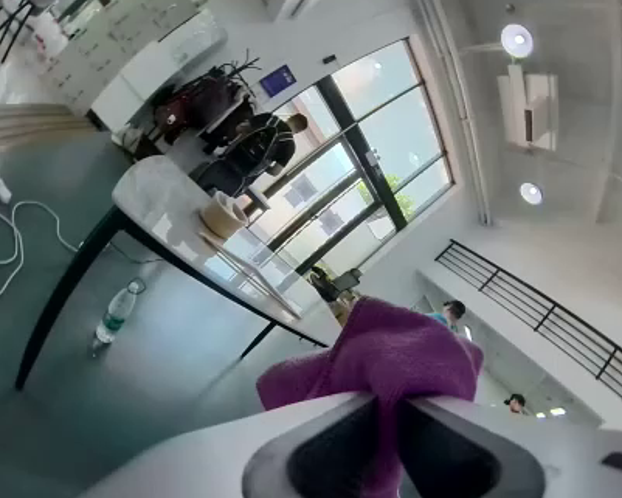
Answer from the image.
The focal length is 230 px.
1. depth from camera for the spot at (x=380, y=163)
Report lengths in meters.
4.594 meters
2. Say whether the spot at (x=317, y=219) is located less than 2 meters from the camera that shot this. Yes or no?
No
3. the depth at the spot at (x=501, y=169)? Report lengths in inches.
189.1 inches
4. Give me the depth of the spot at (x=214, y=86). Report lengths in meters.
2.370 meters
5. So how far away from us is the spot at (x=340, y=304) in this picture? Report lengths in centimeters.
451.3 centimeters
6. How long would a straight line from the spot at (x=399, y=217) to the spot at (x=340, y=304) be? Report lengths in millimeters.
2467 millimeters
